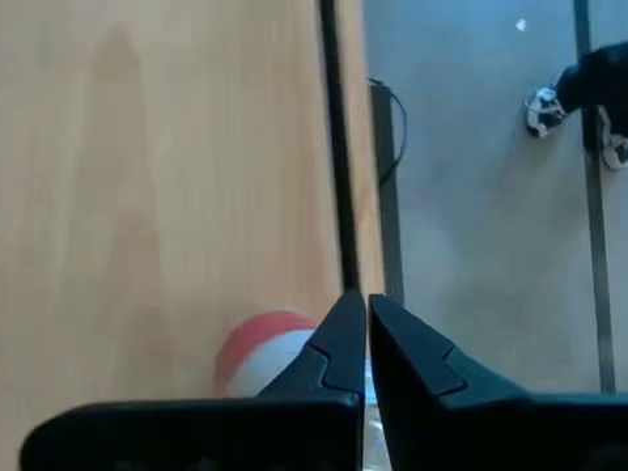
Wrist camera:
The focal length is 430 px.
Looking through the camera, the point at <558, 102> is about 131.8 centimetres away.
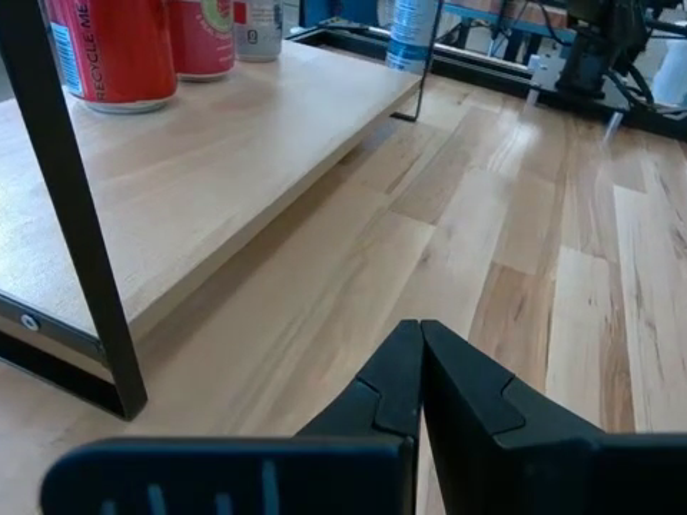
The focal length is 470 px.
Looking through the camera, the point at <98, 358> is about 17.1 centimetres away.
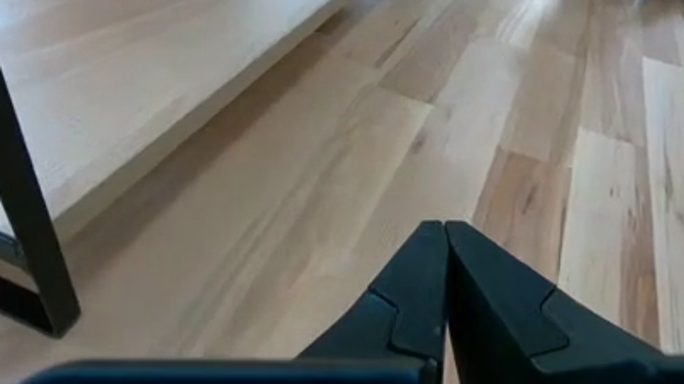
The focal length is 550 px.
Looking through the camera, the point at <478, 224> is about 25.7 centimetres away.
